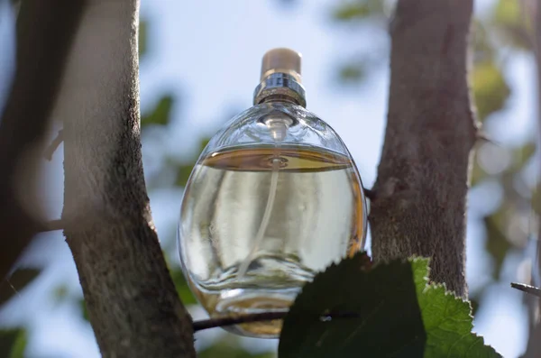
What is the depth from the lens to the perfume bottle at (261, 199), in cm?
32.0
